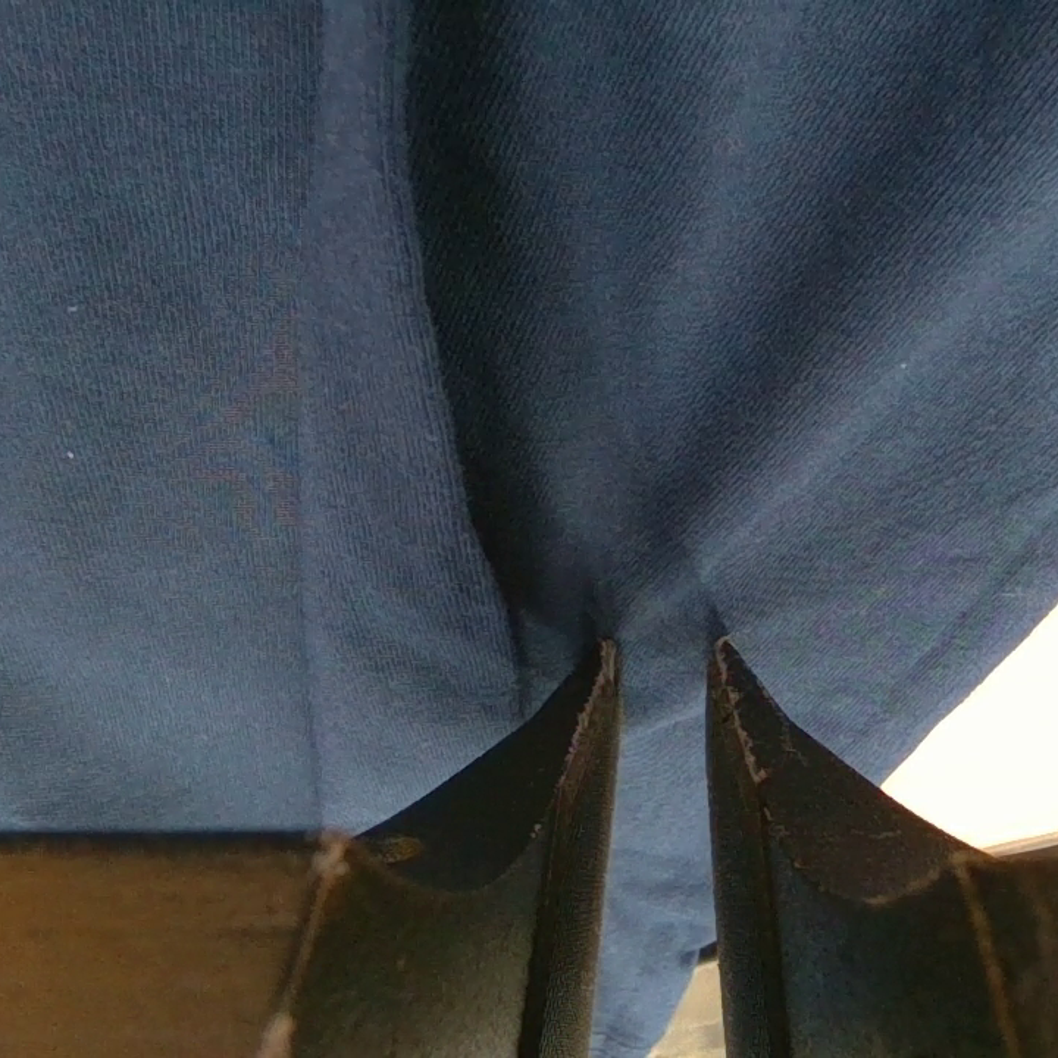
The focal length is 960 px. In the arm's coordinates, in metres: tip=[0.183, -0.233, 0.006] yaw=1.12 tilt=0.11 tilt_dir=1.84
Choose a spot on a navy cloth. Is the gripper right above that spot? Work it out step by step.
Navy cloth: pixel (334, 350)
Where the gripper would land: (659, 659)
Offset right in the picture ≈ -0.035 m
Offset up in the picture ≈ 0.059 m
Picture right, in the arm's axes = (cos(yaw), sin(yaw)) = (cos(1.12), sin(1.12)) = (0.436, 0.900)
Picture up, in the arm's axes = (-sin(yaw), cos(yaw)) = (-0.900, 0.436)
Move = offset right × picture right + offset up × picture up = -0.035 × (0.436, 0.900) + 0.059 × (-0.900, 0.436) = (-0.068, -0.006) m
Goal = tip + move = (0.183, -0.233) + (-0.068, -0.006) = (0.115, -0.239) m
Length of the move = √((-0.068)² + (-0.006)²) = 0.068 m
Lined up (within 0.02 m)? 0.068 ≥ 0.02, so no
